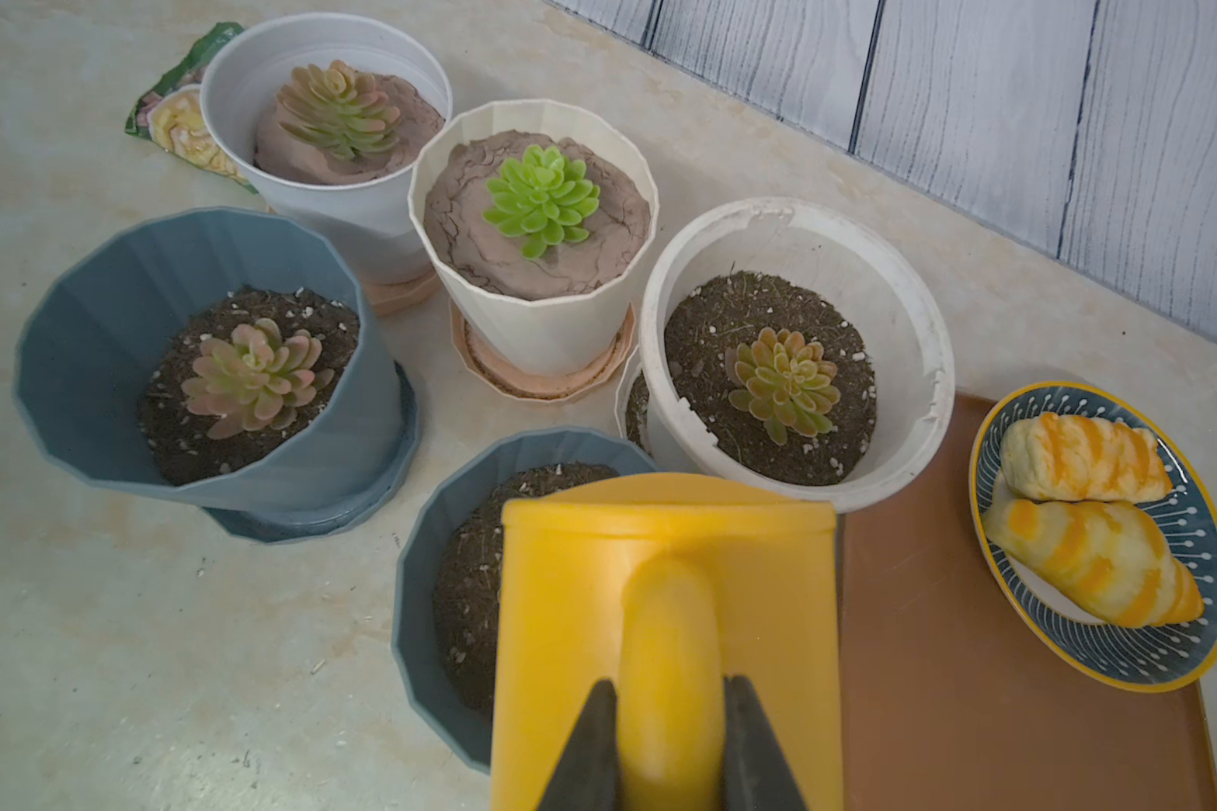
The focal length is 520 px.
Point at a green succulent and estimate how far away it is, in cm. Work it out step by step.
Location: (544, 197)
Endpoints: (505, 161), (584, 239)
Size in pixels = sqrt((584 - 505)^2 + (239 - 161)^2) = 111 px
Physical size: about 6.2 cm
Depth = focal length * physical size / size in pixels = 520 * 6.2 / 111 = 29.0 cm
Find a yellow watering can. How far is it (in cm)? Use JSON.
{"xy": [668, 688], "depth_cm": 7.6}
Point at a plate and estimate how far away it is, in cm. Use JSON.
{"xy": [1155, 660], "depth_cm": 35.6}
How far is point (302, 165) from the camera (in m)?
0.30
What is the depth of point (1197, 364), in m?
0.51
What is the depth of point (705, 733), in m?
0.07
